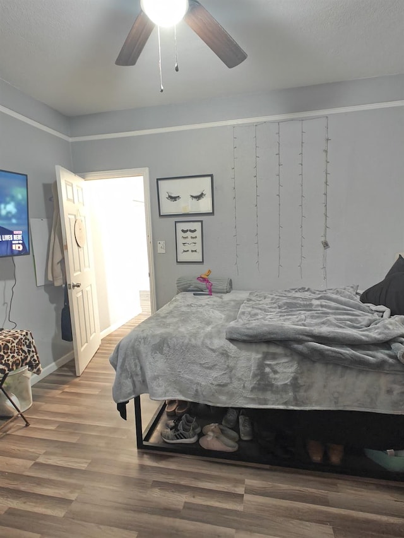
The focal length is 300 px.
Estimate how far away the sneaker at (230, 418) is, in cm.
215.4
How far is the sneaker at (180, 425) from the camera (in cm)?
208.8
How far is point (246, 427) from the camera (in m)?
2.03
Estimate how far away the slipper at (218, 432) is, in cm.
202.7
